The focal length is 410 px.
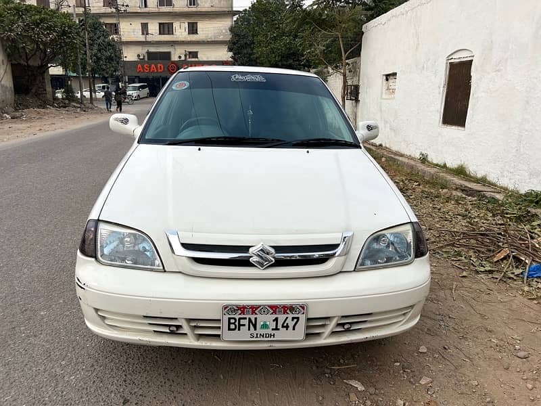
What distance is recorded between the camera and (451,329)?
266cm

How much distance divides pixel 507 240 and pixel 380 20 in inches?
313

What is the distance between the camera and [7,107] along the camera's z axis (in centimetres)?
1891

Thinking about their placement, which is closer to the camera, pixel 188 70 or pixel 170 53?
pixel 188 70

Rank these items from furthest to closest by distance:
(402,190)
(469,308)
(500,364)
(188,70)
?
1. (402,190)
2. (188,70)
3. (469,308)
4. (500,364)

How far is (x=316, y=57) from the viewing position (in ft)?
41.5

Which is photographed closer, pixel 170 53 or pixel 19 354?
pixel 19 354

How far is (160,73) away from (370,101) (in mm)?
43583

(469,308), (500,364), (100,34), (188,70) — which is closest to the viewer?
(500,364)

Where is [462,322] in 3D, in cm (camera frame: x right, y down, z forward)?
(131, 81, 275)

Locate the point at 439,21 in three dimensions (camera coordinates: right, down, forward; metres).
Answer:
(3.02, -3.25, 7.25)

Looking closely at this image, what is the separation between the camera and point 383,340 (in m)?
2.52

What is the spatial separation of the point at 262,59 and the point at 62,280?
21.1 meters

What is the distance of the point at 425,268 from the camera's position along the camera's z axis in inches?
81.6

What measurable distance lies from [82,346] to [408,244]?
1.93 meters

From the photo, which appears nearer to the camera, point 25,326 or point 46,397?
point 46,397

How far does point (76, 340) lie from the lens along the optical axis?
242cm

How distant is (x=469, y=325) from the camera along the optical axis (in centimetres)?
272

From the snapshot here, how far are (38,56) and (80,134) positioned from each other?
13.0 m

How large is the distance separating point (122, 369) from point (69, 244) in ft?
6.57

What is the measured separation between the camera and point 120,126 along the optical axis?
3.39 meters

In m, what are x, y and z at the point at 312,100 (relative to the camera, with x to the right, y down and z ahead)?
(0.34, -0.83, 3.26)

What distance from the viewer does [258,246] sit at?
1.83 m
